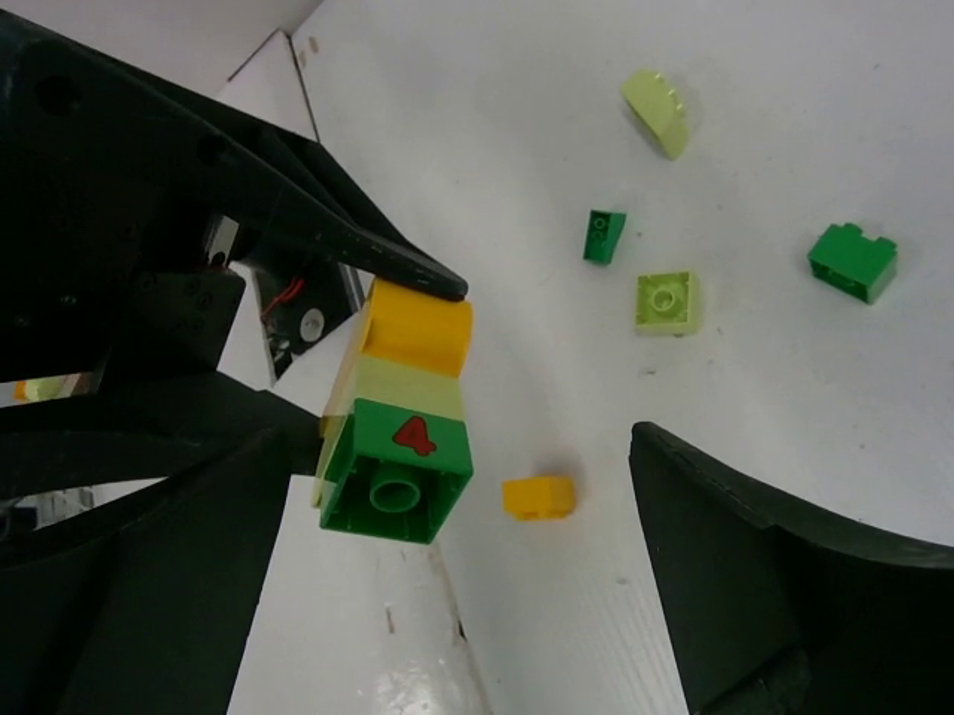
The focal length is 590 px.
the dark green lego at (856,264) from gripper fingertips ... 22.5 centimeters
fingers to the green brick at (667,297) forward along the tool axis ... 16.1 centimeters
